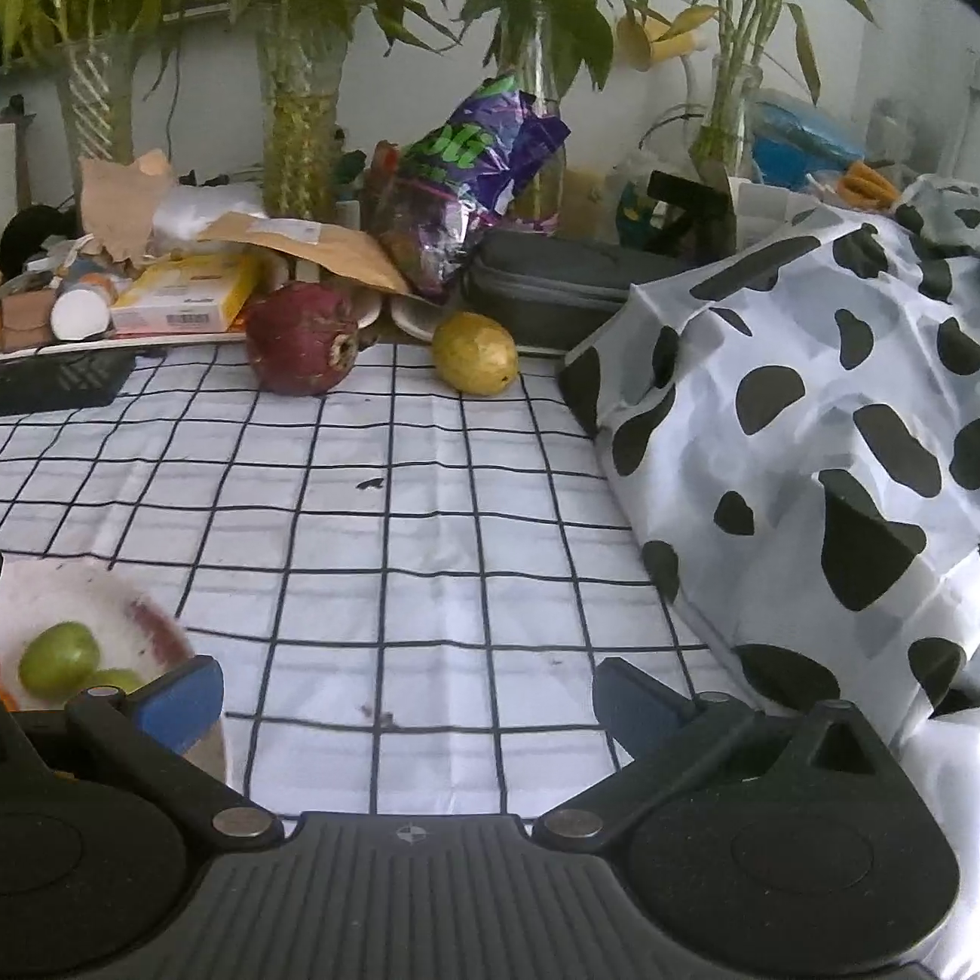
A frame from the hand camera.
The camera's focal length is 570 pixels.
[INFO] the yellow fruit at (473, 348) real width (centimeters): 5.7
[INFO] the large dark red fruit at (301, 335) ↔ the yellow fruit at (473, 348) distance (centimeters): 11.1
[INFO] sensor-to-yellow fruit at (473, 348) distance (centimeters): 35.4
